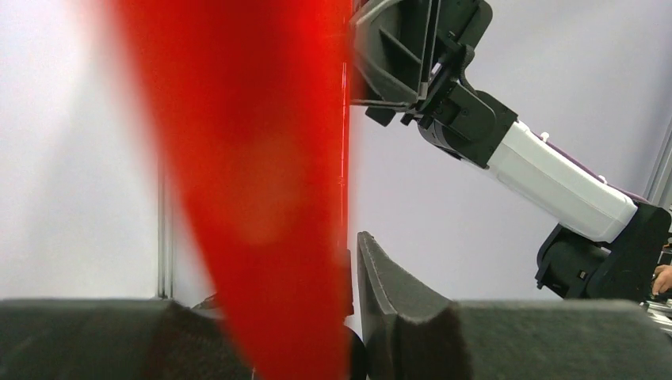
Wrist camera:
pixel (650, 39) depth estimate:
0.59 m.
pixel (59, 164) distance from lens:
0.59 m.
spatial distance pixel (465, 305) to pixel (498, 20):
0.73 m.
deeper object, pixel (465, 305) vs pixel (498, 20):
Pixel (498, 20).
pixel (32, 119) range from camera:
0.53 m.
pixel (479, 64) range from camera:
0.64 m.
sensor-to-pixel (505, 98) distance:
0.65 m.
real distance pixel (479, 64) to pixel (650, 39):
0.28 m.
